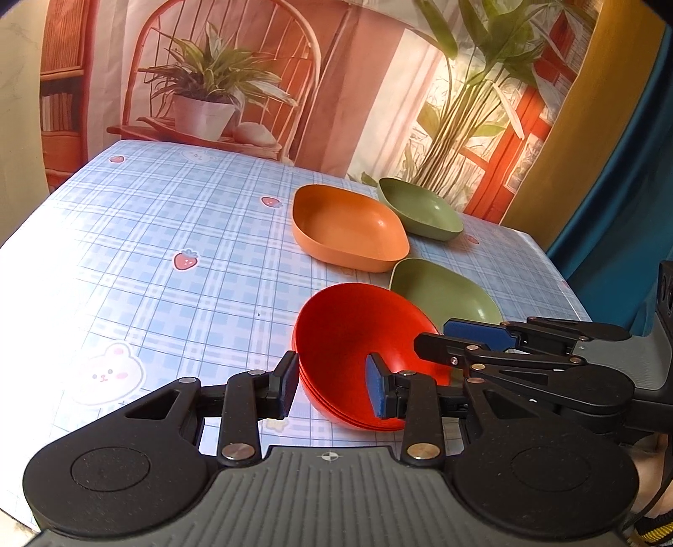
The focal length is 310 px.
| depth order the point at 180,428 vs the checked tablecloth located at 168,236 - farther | checked tablecloth located at 168,236 |
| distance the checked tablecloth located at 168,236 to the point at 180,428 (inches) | 11.1 |
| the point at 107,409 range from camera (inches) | 6.4 |
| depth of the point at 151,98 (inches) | 19.1 |
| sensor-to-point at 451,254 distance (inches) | 17.4 |
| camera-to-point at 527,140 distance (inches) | 20.8 |
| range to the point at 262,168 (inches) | 18.4 |
